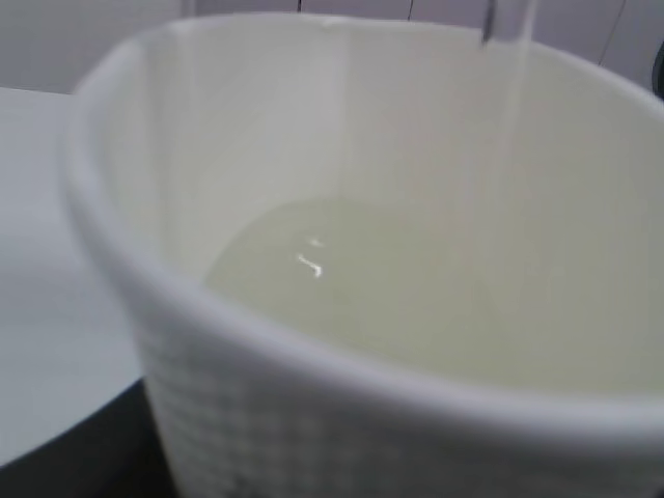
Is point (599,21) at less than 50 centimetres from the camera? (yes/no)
No
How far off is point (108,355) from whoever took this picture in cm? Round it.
About 26 centimetres
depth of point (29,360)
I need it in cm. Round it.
About 25 centimetres
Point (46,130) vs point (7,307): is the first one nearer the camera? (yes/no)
No
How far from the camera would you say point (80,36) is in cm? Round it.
About 57 centimetres
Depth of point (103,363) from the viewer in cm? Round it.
About 25 centimetres
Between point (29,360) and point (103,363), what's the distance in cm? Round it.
About 3 centimetres
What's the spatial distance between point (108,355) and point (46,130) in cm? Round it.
About 27 centimetres
